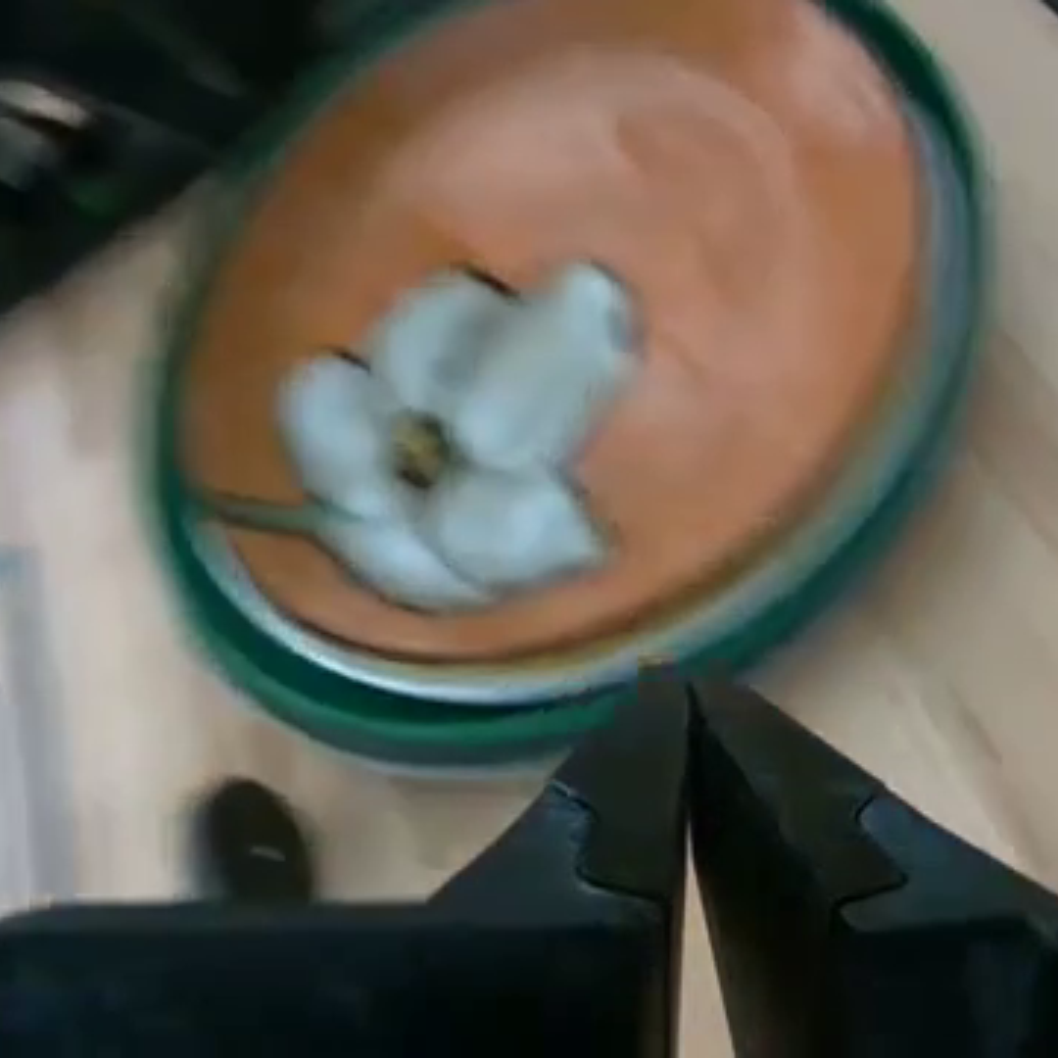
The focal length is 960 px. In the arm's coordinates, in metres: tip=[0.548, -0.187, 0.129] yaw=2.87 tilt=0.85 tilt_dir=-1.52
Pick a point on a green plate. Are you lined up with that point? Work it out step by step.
Green plate: pixel (386, 724)
Where the gripper would land if it went straight down: (833, 846)
Offset right in the image ≈ -0.097 m
Offset up in the image ≈ 0.027 m
Image right, in the arm's axes = (cos(yaw), sin(yaw)) = (cos(2.87), sin(2.87)) = (-0.963, 0.268)
Image up, in the arm's axes = (-sin(yaw), cos(yaw)) = (-0.268, -0.963)
Move = offset right · image right + offset up · image up = -0.097 · (-0.963, 0.268) + 0.027 · (-0.268, -0.963) = (0.086, -0.052) m
Target = tip + move = (0.548, -0.187) + (0.086, -0.052) = (0.634, -0.239) m
Distance to move = √(0.086² + (-0.052)²) = 0.100 m
Lined up (within 0.02 m)? 0.100 ≥ 0.02, so no
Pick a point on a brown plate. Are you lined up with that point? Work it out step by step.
Brown plate: pixel (659, 136)
Where the gripper would land if it went straight down: (833, 846)
Offset right in the image ≈ -0.023 m
Offset up in the image ≈ 0.183 m
Image right, in the arm's axes = (cos(yaw), sin(yaw)) = (cos(2.87), sin(2.87)) = (-0.963, 0.268)
Image up, in the arm's axes = (-sin(yaw), cos(yaw)) = (-0.268, -0.963)
Move = offset right · image right + offset up · image up = -0.023 · (-0.963, 0.268) + 0.183 · (-0.268, -0.963) = (-0.027, -0.182) m
Target = tip + move = (0.548, -0.187) + (-0.027, -0.182) = (0.521, -0.369) m
Distance to move = √((-0.027)² + (-0.182)²) = 0.184 m
Lined up (within 0.02 m)? 0.184 ≥ 0.02, so no
